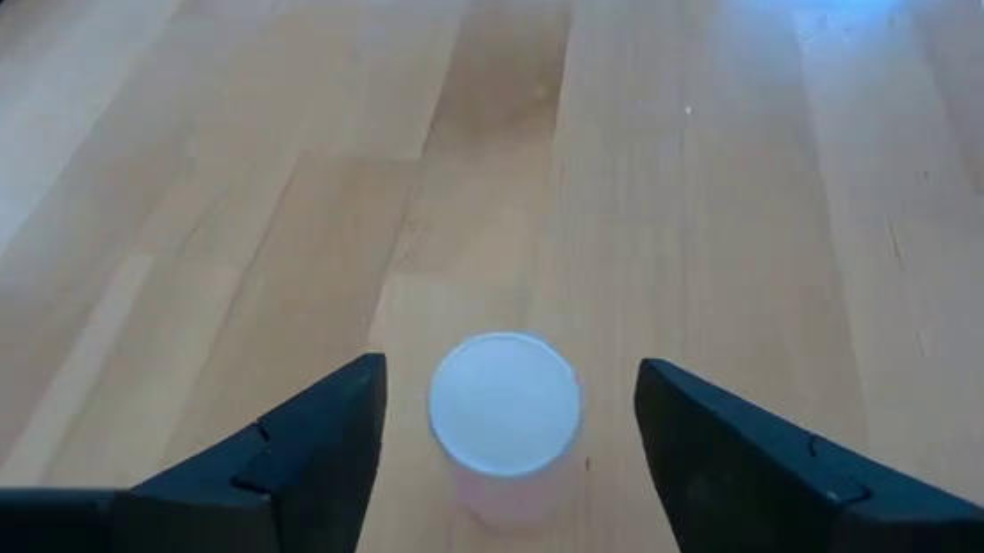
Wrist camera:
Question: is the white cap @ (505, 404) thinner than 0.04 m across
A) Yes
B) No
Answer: A

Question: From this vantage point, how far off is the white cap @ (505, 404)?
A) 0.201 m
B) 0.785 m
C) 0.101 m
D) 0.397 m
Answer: C

